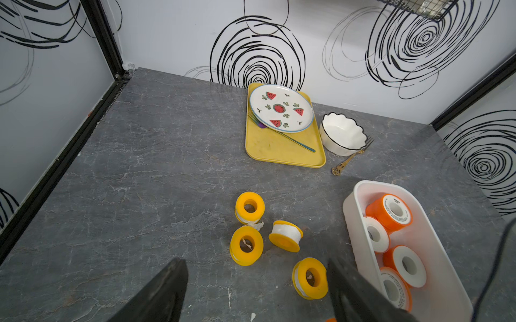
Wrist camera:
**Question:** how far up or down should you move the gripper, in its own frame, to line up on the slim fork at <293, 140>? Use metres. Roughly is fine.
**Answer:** 0.09 metres down

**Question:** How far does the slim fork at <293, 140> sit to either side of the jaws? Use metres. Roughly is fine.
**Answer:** 0.11 metres to the right

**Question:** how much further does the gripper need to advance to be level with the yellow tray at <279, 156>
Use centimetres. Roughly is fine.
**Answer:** 36 centimetres

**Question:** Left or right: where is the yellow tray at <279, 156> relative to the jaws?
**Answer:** Right

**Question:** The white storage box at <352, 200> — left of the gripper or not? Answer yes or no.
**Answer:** No

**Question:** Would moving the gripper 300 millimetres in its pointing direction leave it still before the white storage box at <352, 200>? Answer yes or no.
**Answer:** No

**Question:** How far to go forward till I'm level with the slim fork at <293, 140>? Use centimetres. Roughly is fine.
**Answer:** 42 centimetres

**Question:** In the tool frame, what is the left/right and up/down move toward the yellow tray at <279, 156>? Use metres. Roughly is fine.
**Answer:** 0.06 metres to the right, 0.11 metres down

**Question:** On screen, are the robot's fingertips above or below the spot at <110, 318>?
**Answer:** Above

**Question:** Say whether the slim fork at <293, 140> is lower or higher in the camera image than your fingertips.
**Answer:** Higher

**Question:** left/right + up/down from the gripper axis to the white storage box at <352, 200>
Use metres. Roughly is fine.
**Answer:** 0.20 metres to the right, 0.15 metres down

